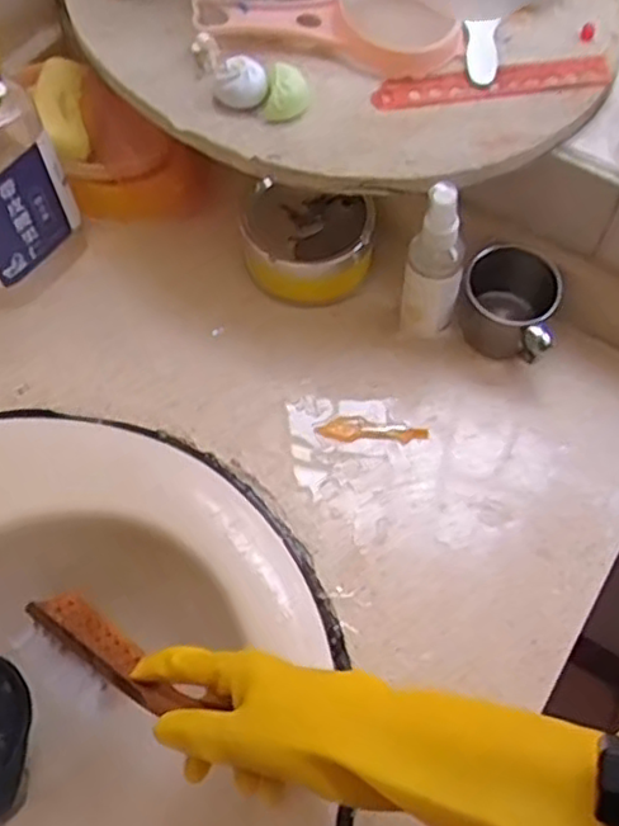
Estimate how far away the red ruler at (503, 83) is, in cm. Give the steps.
Opposite edges: (371, 97), (611, 70)
True span ≈ 15.9 cm
Span in pixels = sqrt((611 - 371)^2 + (97 - 70)^2) = 242 px
Focal length ≈ 810 px
Distance = focal length * true span / span in pixels = 810 * 15.9 / 242 = 53.2 cm
